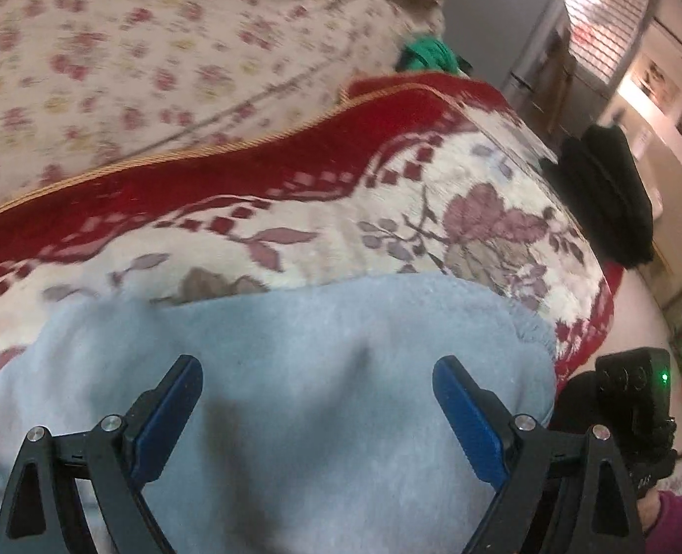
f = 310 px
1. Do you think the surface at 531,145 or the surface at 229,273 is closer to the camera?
the surface at 229,273
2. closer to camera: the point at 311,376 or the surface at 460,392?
the surface at 460,392
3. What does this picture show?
A two-fingered black gripper with blue pads is over a light blue fuzzy fabric lying on a cream and red floral blanket, with a black device and a dark folded item off to the right.
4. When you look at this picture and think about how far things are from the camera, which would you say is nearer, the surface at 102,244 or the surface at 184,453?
the surface at 184,453
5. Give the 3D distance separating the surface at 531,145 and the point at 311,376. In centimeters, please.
60.4 centimetres
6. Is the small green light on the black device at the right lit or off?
It is lit.
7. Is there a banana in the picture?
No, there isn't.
